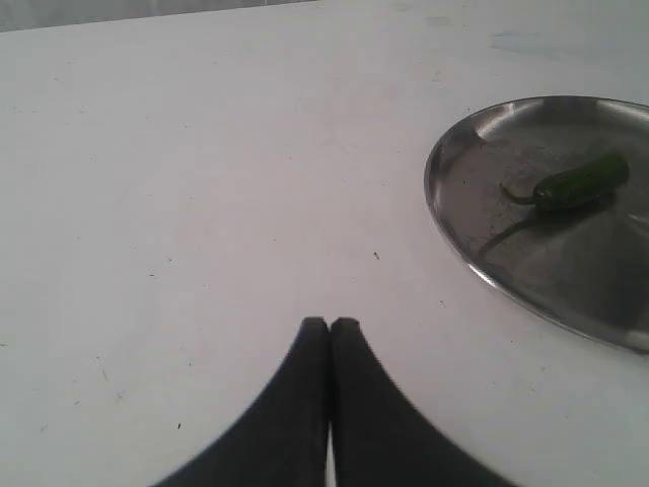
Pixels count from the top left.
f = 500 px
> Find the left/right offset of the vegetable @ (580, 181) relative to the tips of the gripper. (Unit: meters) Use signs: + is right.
+0.166
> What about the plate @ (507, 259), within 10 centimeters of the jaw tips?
no
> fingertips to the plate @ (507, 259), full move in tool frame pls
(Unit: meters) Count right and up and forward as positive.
+0.110, -0.057, +0.176
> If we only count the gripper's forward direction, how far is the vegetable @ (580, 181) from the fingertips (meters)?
0.216
